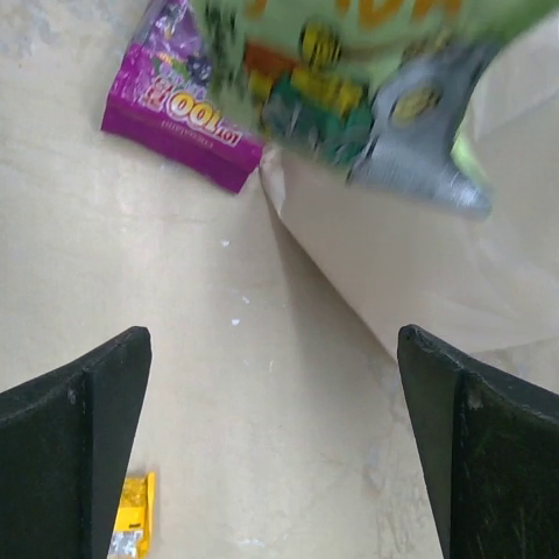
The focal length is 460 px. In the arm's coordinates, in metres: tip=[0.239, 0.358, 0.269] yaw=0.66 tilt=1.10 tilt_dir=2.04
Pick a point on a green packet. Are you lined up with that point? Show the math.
Green packet: pixel (360, 86)
Spot straight below the gripper: (167, 353)
Offset right in the image ≈ -0.007 m (as if seen from straight overhead; perspective puts the point's pixel right of the landing spot)
Offset up in the image ≈ 0.045 m
Image right, in the arm's axes = (cos(yaw), sin(yaw)) = (cos(0.66), sin(0.66)) = (0.790, 0.613)
Image up, in the arm's axes = (-sin(yaw), cos(yaw)) = (-0.613, 0.790)
Move = offset right × image right + offset up × image up = -0.007 × (0.790, 0.613) + 0.045 × (-0.613, 0.790) = (-0.033, 0.031) m
Goal = tip + move = (0.239, 0.358) + (-0.033, 0.031) = (0.206, 0.389) m
Length of the move = √((-0.033)² + 0.031²) = 0.045 m
Lined up (within 0.02 m)? 0.045 ≥ 0.02, so no
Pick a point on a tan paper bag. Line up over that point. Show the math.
Tan paper bag: pixel (550, 267)
Spot straight below the gripper: (167, 353)
Offset right in the image ≈ 0.142 m
Offset up in the image ≈ 0.035 m
Image right, in the arm's axes = (cos(yaw), sin(yaw)) = (cos(0.66), sin(0.66)) = (0.790, 0.613)
Image up, in the arm's axes = (-sin(yaw), cos(yaw)) = (-0.613, 0.790)
Move = offset right × image right + offset up × image up = 0.142 × (0.790, 0.613) + 0.035 × (-0.613, 0.790) = (0.091, 0.115) m
Goal = tip + move = (0.239, 0.358) + (0.091, 0.115) = (0.330, 0.473) m
Length of the move = √(0.091² + 0.115²) = 0.147 m
Lined up to begin with (within 0.02 m)? 0.147 ≥ 0.02, so no
